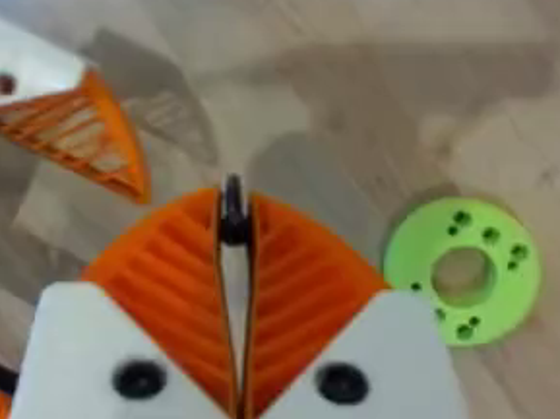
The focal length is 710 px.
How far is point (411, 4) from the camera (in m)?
0.415
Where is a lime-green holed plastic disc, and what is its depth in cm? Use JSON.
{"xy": [456, 222], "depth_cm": 42.1}
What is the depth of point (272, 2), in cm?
42.3
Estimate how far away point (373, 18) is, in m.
0.418
